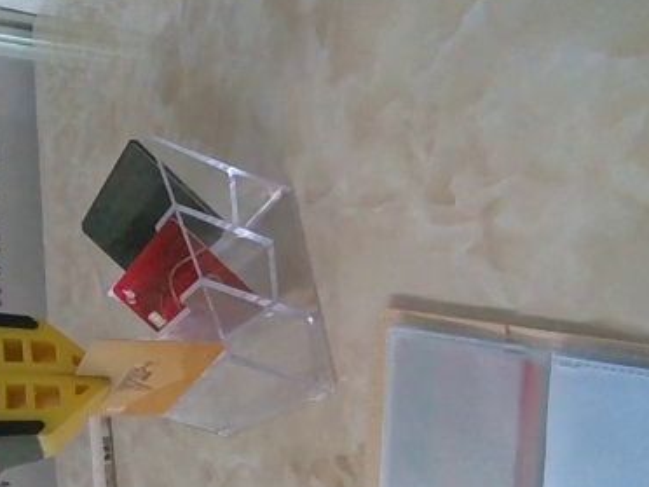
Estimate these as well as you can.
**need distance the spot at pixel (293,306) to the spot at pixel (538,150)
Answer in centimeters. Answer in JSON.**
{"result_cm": 13.5}

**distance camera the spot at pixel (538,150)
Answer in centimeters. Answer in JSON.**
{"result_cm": 20.8}

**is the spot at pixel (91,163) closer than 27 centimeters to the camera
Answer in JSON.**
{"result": false}

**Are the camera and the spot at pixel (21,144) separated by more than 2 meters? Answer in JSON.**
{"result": false}

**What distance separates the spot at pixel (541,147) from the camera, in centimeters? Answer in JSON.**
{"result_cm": 20.7}

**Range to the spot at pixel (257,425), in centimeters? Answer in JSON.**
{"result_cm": 33.2}

